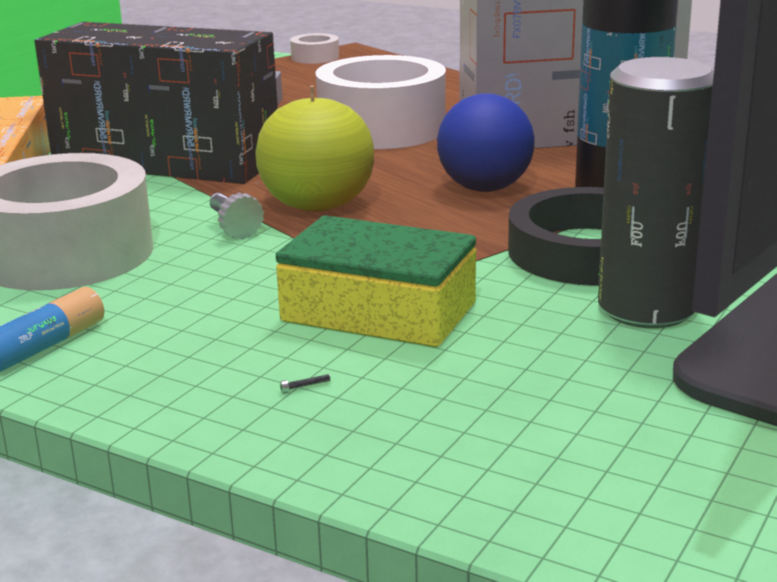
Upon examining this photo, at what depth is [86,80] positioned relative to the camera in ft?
2.83

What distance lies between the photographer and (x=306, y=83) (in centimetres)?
110.4

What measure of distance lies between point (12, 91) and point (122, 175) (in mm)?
1512

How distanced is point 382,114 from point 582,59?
0.604ft

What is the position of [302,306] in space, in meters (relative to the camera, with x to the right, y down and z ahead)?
(-0.046, 0.008, 0.638)

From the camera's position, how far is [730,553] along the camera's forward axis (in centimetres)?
45.7

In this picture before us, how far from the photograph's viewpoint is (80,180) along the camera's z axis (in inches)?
30.08

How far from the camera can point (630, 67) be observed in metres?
0.60

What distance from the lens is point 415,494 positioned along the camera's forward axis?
49.8 cm

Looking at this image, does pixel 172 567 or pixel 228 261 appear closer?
pixel 228 261

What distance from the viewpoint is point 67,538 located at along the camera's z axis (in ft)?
6.53

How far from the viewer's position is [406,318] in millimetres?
616

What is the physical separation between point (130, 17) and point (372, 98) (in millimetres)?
5244

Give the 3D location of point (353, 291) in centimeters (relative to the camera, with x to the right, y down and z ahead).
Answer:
(-1.8, 0.0, 62.2)

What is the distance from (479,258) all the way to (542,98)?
22.3 cm

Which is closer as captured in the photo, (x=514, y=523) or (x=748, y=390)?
(x=514, y=523)

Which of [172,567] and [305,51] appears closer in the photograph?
[305,51]
